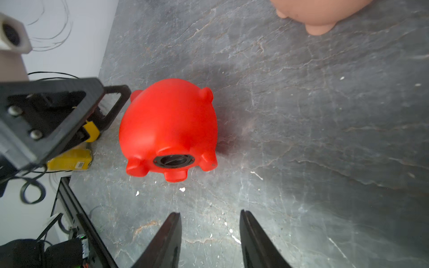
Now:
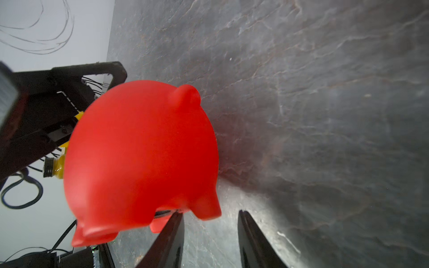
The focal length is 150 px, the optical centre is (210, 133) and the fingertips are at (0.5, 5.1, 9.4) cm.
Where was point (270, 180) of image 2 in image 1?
[246, 142]
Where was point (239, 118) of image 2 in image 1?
[228, 108]
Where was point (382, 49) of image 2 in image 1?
[296, 74]
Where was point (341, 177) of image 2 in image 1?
[281, 135]
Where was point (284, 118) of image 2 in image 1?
[254, 107]
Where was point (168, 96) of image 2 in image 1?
[198, 93]
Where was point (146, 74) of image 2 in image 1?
[151, 78]
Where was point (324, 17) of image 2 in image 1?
[274, 56]
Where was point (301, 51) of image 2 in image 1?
[263, 72]
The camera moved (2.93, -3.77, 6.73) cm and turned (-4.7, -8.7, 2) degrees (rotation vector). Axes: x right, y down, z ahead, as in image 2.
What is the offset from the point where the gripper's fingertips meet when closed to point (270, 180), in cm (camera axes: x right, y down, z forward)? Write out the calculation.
Same point in image 1: (246, 142)
Lens distortion: small
With the camera's turn undone = (246, 142) rotated by (4.7, 8.7, -2) degrees = (271, 128)
Disparity in y = 128 - 180 = -52 px
Pixels from centre = 128 - 133 = -5 px
Depth = (focal length * move down - pixels from centre * move ahead) / disparity = (150 * (-3.77) - (-5) * 6.73) / (-52) = (-565.5 - (-33.65)) / (-52) = -531.85 / (-52) = 10.2 cm
Right of the camera ~ 4.1 cm
Down from the camera ~ 3.0 cm
Offset = (right, down, depth) - fingertips = (4.1, 3.0, 10.2) - (0.5, 5.1, 9.4) = (3.6, -2.1, 0.8) cm
Between the fingers? no
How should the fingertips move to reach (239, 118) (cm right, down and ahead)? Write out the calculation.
Same point in image 1: (228, 108)
Lens distortion: small, but non-square pixels can throw off triangulation
Estimated depth ~ 13.0 cm
Right of the camera = (x - centre x) * depth / focal length = (239 - 210) * 13.0 / 150 = 2.5 cm
Down from the camera = (y - centre y) * depth / focal length = (118 - 133) * 13.0 / 150 = -1.3 cm
Offset = (right, down, depth) - fingertips = (2.5, -1.3, 13.0) - (0.5, 5.1, 9.4) = (2.0, -6.4, 3.6) cm
Between the fingers? no
